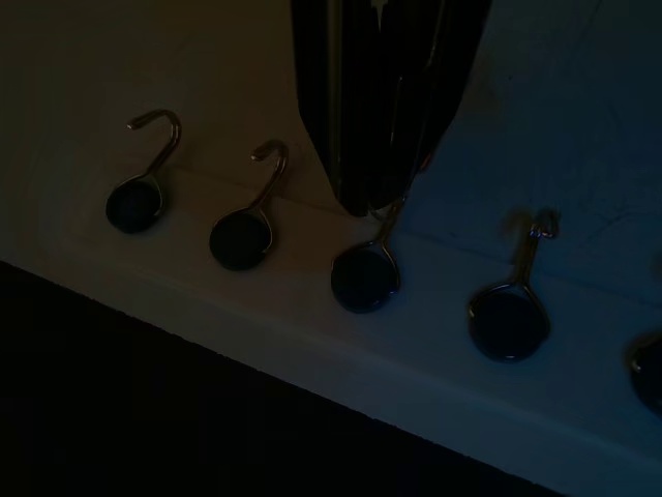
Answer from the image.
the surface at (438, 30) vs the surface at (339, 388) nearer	The surface at (438, 30).
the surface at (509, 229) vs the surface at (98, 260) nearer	The surface at (509, 229).
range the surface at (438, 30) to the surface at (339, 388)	10.8 centimetres.
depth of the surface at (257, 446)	13.8 centimetres.
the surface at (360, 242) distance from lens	14.4 centimetres.
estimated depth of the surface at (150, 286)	15.6 centimetres.
